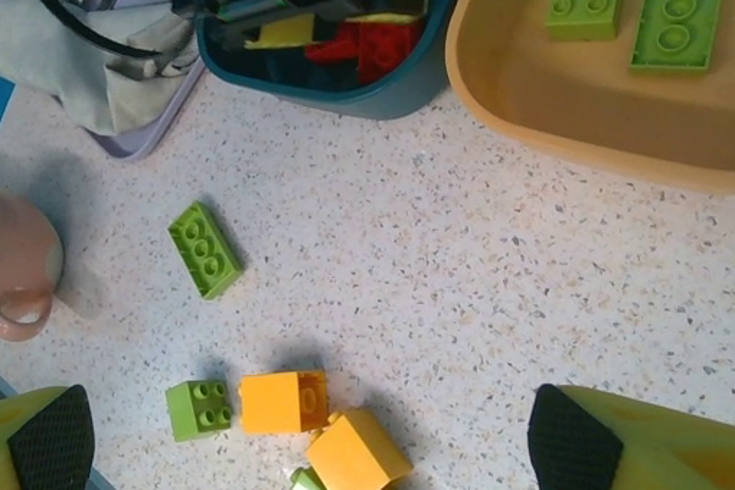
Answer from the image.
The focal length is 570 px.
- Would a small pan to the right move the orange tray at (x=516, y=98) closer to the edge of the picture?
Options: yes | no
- no
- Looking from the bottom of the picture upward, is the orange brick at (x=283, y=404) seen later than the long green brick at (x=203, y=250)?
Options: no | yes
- no
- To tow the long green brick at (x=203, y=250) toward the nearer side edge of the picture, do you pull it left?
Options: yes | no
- yes
